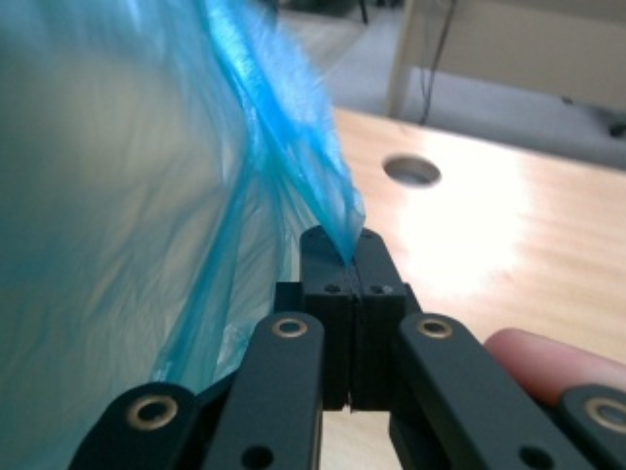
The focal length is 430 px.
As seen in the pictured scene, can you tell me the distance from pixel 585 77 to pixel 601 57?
2.52 inches

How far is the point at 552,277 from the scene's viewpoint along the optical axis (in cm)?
28.4

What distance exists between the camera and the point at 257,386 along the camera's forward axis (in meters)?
0.057

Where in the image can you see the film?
(343, 230)

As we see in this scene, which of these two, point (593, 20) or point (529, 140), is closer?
point (593, 20)

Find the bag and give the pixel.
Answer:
(85, 196)

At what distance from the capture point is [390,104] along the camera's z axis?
1.646m

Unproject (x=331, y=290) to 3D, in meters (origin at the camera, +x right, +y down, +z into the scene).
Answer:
(0.004, 0.011, 0.085)

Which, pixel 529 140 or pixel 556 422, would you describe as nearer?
pixel 556 422

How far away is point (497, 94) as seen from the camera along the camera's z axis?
2.164 meters

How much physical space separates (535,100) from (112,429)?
2.481 metres

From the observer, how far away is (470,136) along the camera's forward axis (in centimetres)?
181.8

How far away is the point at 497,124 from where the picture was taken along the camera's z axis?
1.925 meters

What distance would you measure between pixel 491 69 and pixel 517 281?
4.380ft

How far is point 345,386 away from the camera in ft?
0.276

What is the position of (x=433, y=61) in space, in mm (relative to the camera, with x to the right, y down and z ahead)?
(400, -578, 1423)

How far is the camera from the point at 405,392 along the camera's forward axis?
0.248ft

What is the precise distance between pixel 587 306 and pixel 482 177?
141mm

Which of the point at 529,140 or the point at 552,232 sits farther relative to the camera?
the point at 529,140
